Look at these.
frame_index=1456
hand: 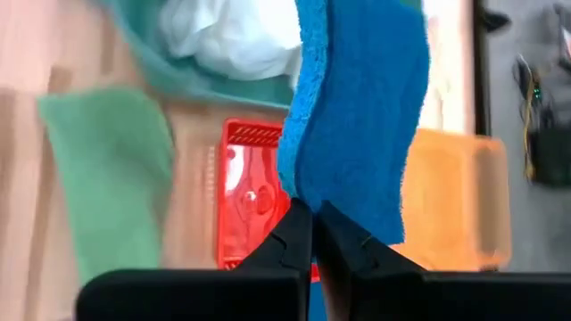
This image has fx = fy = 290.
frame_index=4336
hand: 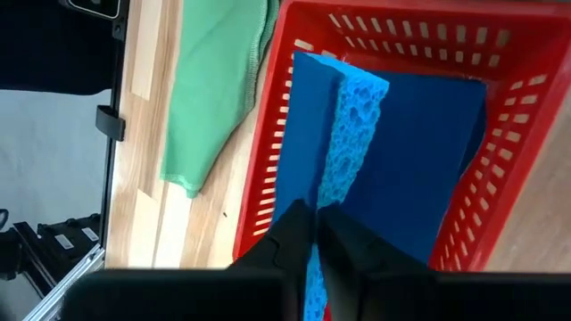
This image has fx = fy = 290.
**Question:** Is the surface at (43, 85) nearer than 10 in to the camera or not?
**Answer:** no

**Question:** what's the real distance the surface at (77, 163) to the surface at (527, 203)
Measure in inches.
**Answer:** around 103.7 in

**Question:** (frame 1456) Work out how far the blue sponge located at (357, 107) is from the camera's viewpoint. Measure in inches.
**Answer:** around 4.3 in

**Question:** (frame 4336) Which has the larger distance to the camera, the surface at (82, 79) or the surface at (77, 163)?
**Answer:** the surface at (77, 163)

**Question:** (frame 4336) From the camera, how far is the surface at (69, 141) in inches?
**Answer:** around 86.0 in

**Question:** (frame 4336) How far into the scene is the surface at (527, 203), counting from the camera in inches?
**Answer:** around 5.5 in

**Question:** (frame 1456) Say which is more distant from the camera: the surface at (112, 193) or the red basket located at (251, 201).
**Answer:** the red basket located at (251, 201)

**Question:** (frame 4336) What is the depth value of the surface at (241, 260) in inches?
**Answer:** around 2.5 in

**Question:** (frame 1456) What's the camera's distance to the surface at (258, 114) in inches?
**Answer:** around 13.0 in

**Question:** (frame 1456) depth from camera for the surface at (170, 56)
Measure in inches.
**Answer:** around 11.2 in

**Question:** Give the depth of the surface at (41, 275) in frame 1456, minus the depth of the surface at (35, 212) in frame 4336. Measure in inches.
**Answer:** -97.9 in

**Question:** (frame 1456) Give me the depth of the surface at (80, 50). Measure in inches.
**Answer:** around 10.0 in

